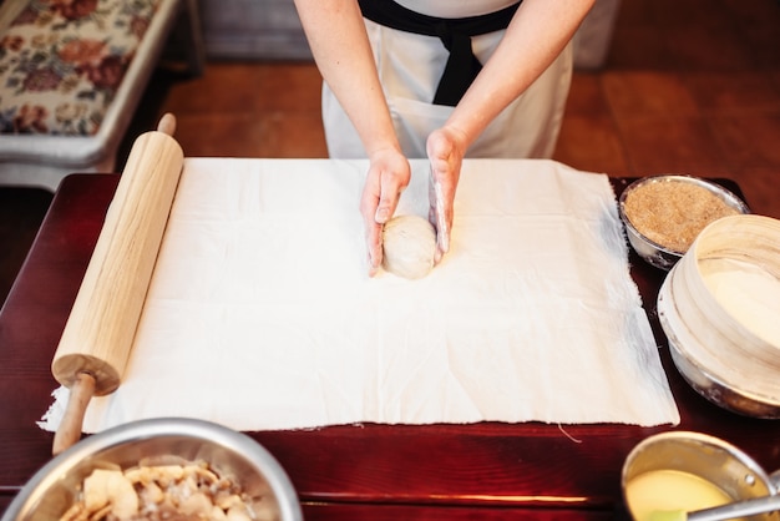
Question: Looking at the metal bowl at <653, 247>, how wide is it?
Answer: 0.15 meters

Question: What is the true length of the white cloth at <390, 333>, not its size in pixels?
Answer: 0.78 meters

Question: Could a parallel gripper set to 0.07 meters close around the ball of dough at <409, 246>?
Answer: nope

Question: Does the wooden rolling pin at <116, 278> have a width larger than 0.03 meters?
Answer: yep

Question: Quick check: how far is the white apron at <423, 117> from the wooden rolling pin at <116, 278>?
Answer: 0.63 meters

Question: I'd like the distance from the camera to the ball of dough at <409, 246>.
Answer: 1.45 meters

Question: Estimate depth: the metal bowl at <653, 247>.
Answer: 1.46 meters

